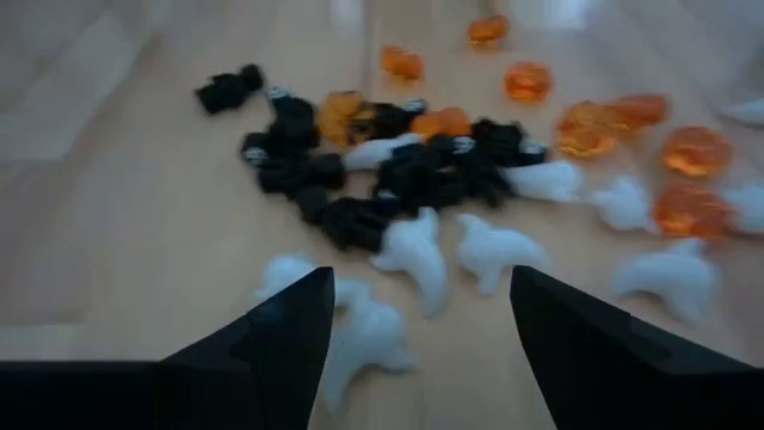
how far from the white ghost located at (672, 274) are the gripper tips right now
[a] 0.078 m
[b] 0.155 m
=> a
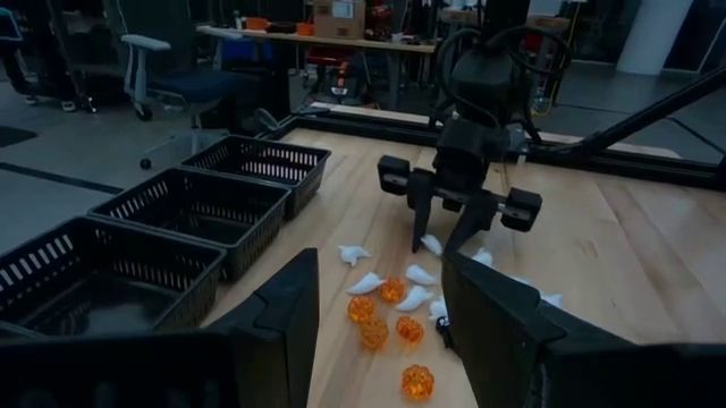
how far from the black basket located at (216, 209) are the gripper tips right now
[a] 0.364 m
[b] 0.257 m
[c] 0.729 m
[d] 0.515 m
=> a
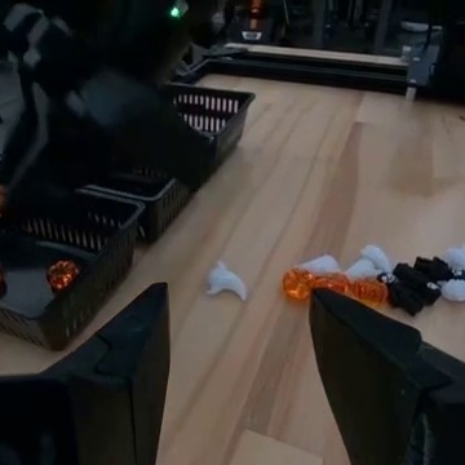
how far from the white ghost located at (224, 282) are the gripper tips right now
[a] 0.449 m
[b] 0.708 m
[c] 0.285 m
[d] 0.181 m
=> d
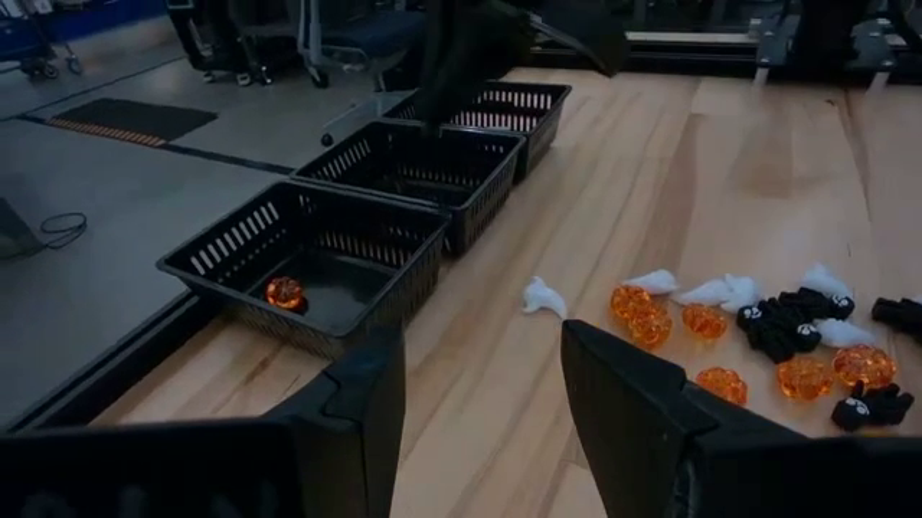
how far from the black basket located at (350, 242) are the gripper tips right now
[a] 0.915 m
[b] 0.486 m
[c] 0.258 m
=> c
